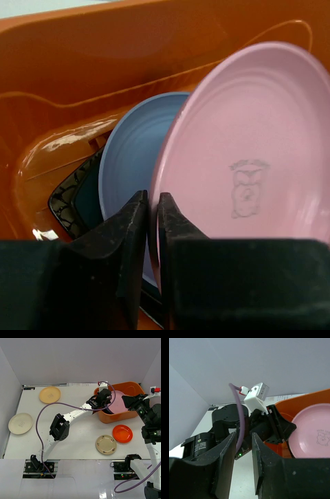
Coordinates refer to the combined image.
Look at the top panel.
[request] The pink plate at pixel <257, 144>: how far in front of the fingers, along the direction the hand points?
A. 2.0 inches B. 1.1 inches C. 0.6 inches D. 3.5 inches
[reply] A.
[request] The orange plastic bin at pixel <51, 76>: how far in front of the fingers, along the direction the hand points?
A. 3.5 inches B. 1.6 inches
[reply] A.
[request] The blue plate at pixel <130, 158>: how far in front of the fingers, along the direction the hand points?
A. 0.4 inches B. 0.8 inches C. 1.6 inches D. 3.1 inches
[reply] D.
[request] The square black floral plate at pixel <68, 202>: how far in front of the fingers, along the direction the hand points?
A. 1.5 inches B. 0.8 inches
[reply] A.
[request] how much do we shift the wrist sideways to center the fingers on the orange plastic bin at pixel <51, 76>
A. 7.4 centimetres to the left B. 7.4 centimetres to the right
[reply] A.
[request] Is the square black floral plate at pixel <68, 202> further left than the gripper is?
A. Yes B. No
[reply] A.
